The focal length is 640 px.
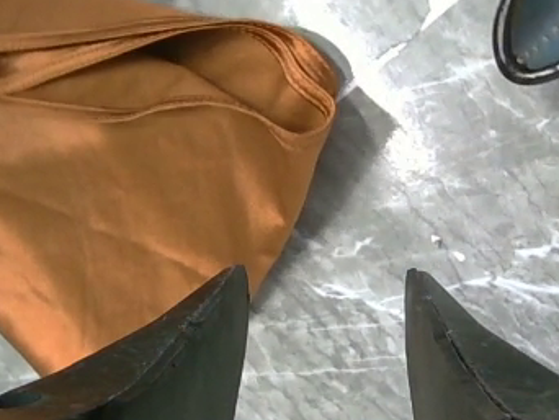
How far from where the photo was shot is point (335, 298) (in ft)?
0.90

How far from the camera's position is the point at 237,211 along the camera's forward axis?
28.9cm

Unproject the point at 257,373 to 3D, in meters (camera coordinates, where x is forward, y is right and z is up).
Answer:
(0.305, -0.010, -0.077)

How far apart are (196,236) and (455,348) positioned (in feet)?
0.72

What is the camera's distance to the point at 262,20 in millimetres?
263

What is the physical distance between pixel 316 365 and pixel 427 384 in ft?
0.61

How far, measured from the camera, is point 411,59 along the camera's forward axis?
0.24m

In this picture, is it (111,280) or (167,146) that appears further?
(111,280)

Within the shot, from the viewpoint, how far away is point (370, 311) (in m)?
0.27

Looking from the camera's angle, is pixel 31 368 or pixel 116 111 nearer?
pixel 116 111

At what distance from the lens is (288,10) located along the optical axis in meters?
0.27

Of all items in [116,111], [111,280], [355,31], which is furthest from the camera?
[111,280]

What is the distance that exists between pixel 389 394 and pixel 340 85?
0.426 feet

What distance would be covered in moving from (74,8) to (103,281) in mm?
136

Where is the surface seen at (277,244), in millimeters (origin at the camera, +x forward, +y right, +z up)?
(277, -1, -15)

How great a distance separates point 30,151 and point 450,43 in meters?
0.23

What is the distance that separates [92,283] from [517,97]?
0.778 feet

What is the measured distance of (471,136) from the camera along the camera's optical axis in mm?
231

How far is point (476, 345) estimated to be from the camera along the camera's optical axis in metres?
0.09

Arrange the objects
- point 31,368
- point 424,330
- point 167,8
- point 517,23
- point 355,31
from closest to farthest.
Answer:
point 424,330 → point 517,23 → point 355,31 → point 167,8 → point 31,368

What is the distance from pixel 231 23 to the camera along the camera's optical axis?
0.876 ft

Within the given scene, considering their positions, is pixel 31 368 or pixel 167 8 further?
pixel 31 368

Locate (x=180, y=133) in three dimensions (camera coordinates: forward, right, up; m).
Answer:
(0.300, -0.044, 0.035)
